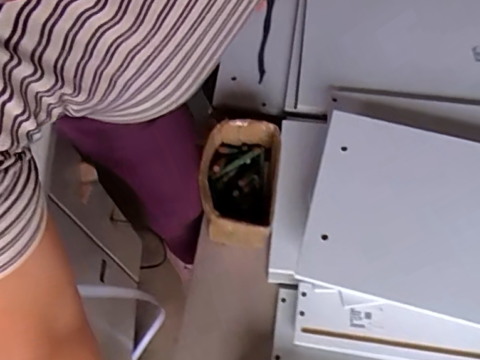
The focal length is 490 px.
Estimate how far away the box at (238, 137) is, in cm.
88.1
